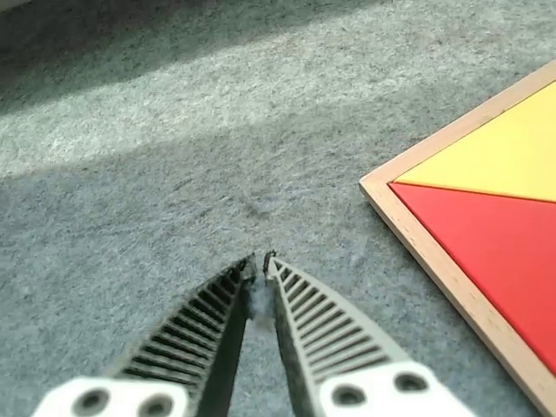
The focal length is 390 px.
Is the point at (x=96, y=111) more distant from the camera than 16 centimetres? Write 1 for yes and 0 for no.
1

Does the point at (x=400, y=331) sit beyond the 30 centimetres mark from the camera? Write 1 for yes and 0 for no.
0

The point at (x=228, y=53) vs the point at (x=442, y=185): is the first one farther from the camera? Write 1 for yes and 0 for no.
1

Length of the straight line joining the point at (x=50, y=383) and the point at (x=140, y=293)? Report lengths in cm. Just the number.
5.9

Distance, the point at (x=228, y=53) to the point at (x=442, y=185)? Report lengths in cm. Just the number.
17.5

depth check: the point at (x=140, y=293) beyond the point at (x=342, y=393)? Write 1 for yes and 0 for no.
1

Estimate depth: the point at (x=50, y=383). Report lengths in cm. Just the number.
19.1

